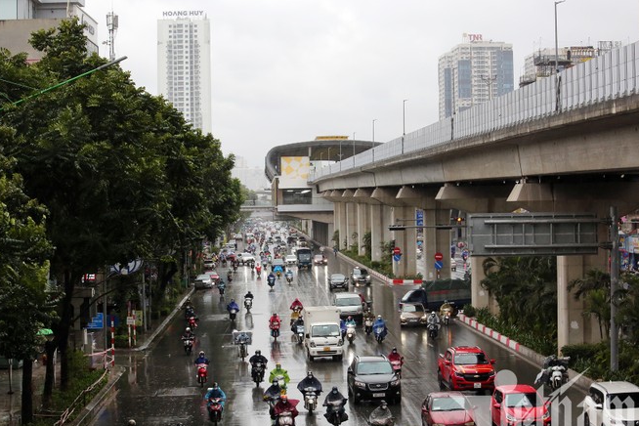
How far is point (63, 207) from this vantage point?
84.0ft

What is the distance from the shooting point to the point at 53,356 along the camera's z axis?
1068 inches

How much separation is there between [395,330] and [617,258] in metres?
20.3

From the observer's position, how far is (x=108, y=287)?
4695cm

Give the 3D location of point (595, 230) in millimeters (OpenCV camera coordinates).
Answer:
(8298, 515, 27373)

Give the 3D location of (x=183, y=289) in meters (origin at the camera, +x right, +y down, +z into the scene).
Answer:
(-10.72, 6.03, 71.45)

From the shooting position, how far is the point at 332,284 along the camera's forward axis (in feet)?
221

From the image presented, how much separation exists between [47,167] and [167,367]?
1447 centimetres

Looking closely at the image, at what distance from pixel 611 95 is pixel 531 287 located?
15.2 m

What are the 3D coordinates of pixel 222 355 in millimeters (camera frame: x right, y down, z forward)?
(-4156, 6078, 38801)

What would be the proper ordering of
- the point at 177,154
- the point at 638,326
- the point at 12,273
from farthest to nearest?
the point at 177,154 → the point at 638,326 → the point at 12,273

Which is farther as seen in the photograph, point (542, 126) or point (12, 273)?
point (542, 126)

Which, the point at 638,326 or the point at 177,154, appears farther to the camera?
the point at 177,154

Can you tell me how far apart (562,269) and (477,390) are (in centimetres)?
855

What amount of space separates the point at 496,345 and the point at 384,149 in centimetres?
3479

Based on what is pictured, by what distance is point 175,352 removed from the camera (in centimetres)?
4058

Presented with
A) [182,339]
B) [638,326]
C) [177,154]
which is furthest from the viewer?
[182,339]

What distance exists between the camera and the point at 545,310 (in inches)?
1502

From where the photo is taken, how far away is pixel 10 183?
58.9 ft

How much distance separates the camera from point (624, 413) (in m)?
20.6

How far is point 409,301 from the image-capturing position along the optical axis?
49.8 m

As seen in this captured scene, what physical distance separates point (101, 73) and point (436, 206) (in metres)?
41.4

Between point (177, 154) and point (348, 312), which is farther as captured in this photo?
point (348, 312)
